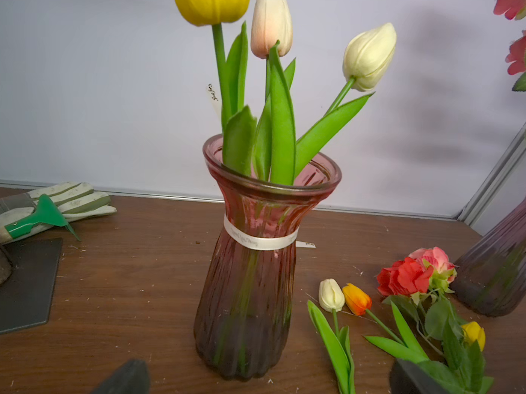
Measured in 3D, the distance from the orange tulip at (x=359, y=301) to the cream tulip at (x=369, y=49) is 30 cm.
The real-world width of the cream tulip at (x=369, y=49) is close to 3 cm.
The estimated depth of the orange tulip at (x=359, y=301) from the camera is 37 cm.
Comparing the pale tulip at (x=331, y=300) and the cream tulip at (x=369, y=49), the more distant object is the pale tulip.
